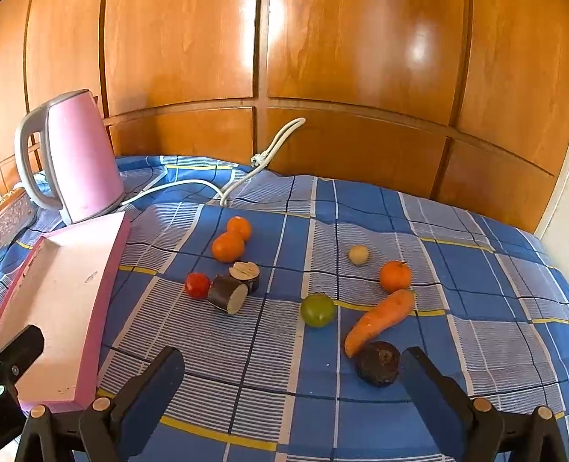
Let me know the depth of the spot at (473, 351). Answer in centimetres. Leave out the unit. 20.8
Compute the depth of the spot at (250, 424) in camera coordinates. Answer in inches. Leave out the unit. 6.1
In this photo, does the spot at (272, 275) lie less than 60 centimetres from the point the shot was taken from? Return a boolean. True
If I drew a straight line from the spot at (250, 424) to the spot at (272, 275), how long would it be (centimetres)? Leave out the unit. 17.4
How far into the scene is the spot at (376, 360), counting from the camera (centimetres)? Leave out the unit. 19.0
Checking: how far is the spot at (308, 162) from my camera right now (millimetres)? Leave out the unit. 523
